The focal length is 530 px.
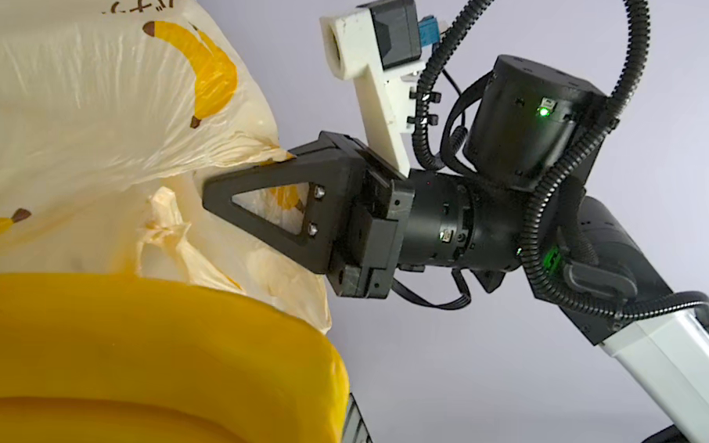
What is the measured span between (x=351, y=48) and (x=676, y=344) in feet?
0.895

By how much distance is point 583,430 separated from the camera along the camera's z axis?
0.798 m

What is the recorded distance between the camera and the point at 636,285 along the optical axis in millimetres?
349

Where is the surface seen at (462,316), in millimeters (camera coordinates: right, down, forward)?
(159, 133, 793)

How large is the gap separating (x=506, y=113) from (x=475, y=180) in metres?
0.045

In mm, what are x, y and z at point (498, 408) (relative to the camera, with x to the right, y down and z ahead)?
(218, 269, 814)

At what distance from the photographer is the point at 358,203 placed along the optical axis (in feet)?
0.964

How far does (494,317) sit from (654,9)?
0.427 meters

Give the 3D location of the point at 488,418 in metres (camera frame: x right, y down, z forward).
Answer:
(0.204, 0.285, 0.820)

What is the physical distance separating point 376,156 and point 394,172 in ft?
0.062

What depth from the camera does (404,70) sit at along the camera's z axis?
293mm

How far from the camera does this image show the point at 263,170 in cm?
29.1

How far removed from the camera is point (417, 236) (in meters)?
0.315

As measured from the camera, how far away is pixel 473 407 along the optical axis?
0.820 meters

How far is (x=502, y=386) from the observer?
805 mm

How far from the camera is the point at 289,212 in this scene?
1.007ft
